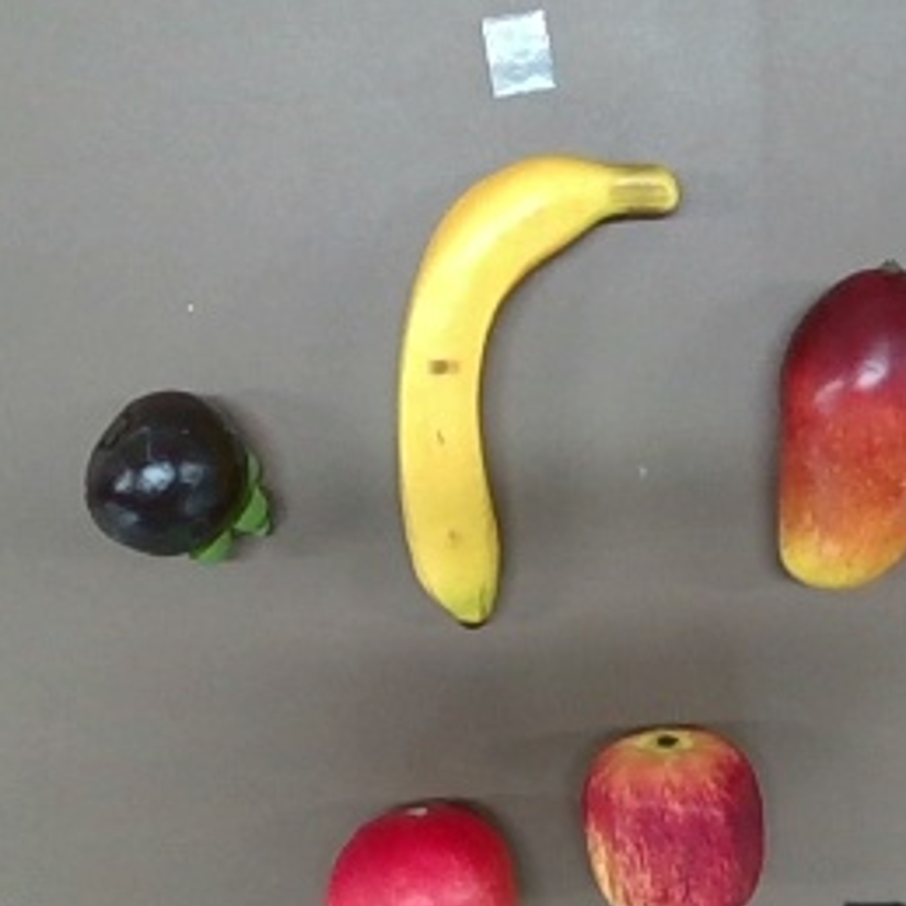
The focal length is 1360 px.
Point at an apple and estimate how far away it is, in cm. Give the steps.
Location: (669, 806)
Endpoints: (585, 823), (760, 823)
Apparent size = 760 - 585 = 175 px
Real size ≈ 6.6 cm
Distance = focal length * real size / apparent size = 1360 * 6.6 / 175 = 51.3 cm
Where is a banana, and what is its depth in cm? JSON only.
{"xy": [536, 204], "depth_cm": 49.7}
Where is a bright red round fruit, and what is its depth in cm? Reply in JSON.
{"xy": [421, 904], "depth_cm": 50.9}
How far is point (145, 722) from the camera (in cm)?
56.8
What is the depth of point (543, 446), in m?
0.541
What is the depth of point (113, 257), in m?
0.536
